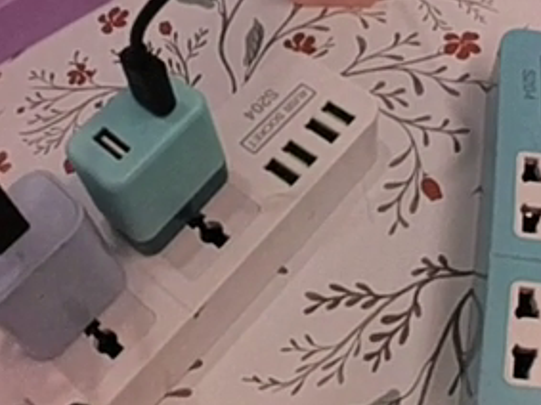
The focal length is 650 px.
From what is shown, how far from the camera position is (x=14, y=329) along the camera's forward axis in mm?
174

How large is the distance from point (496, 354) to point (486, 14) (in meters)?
0.175

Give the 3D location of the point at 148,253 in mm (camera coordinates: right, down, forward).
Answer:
(-39, 17, 209)

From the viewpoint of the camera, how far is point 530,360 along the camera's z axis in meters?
0.183

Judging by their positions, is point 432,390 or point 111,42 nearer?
point 432,390

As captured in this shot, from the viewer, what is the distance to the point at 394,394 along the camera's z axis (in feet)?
0.692

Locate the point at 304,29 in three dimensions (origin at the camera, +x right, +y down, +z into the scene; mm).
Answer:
(15, -80, 293)

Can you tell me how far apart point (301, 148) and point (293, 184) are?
0.015 metres

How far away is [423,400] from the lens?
0.684 ft

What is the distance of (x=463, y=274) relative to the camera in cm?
22.8

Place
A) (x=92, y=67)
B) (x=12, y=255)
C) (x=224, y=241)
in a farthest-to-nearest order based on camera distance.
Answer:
(x=92, y=67), (x=224, y=241), (x=12, y=255)

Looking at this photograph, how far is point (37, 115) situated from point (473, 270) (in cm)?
19.8

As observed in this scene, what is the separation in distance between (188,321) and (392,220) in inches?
3.46

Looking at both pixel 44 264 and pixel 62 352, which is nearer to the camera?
pixel 44 264

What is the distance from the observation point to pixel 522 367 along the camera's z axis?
184mm

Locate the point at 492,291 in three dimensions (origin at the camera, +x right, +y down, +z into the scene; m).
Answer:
(0.068, 0.029, 0.193)

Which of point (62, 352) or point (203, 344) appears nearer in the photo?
point (62, 352)

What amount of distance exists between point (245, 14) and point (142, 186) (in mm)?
149

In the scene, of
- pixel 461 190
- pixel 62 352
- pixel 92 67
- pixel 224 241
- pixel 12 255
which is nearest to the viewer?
pixel 12 255

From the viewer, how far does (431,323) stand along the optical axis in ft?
0.725

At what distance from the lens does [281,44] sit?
0.290m

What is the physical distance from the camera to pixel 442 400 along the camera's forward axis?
20.8 cm

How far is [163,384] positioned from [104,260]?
2.02 inches
